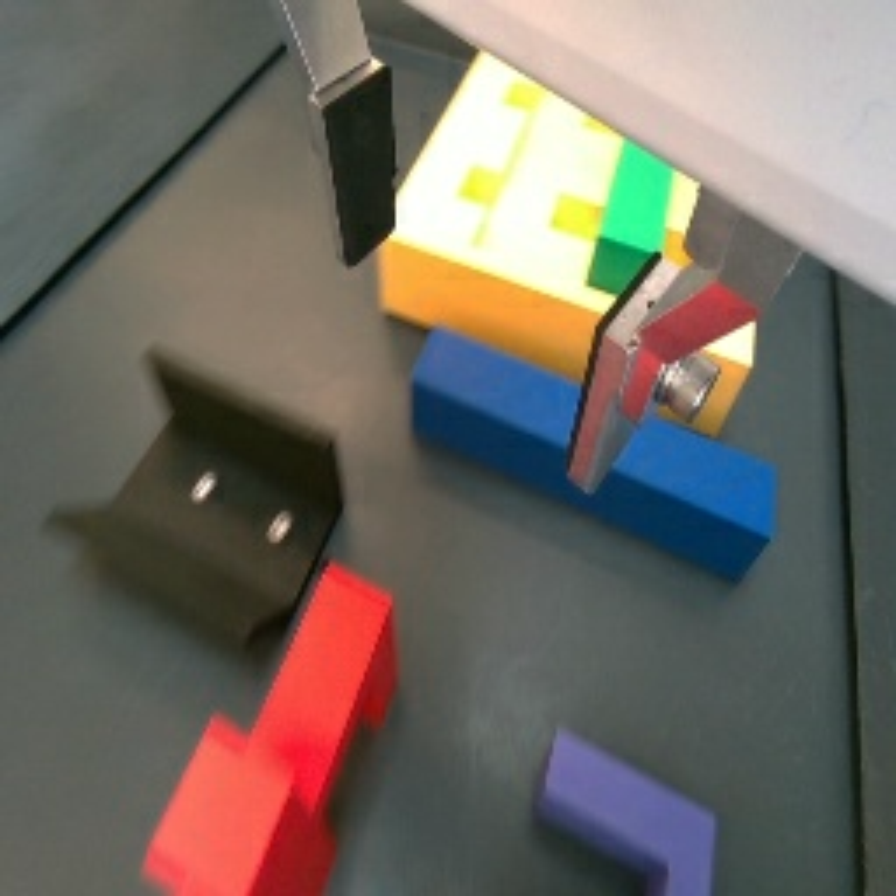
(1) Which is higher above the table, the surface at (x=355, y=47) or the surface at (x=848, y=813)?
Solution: surface at (x=355, y=47)
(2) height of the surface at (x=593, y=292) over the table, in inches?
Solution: 2.1
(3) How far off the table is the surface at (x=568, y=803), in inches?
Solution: 1.2
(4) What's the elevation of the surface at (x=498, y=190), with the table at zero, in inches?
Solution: 2.0
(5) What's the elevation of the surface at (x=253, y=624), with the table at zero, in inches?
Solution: 1.4
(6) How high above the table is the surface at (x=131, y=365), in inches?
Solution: 0.0
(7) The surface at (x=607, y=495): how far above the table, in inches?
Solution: 0.7
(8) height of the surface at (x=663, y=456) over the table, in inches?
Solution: 1.4
